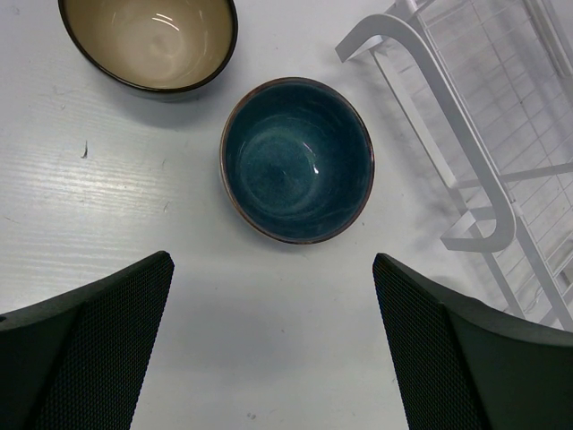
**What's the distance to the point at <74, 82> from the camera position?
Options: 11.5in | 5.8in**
11.5in

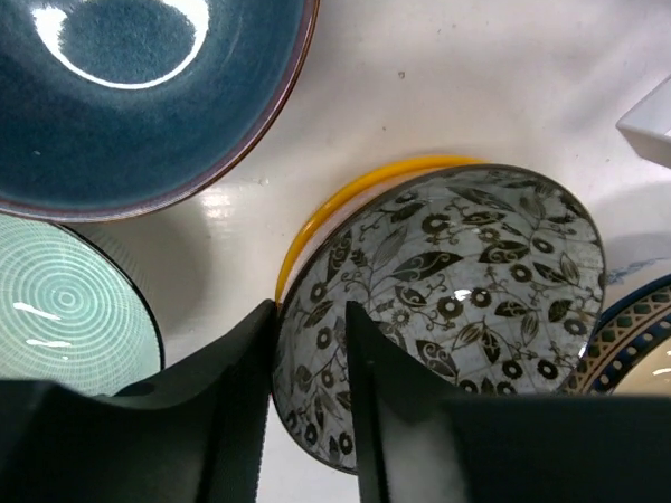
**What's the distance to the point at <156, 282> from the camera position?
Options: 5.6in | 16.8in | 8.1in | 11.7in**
8.1in

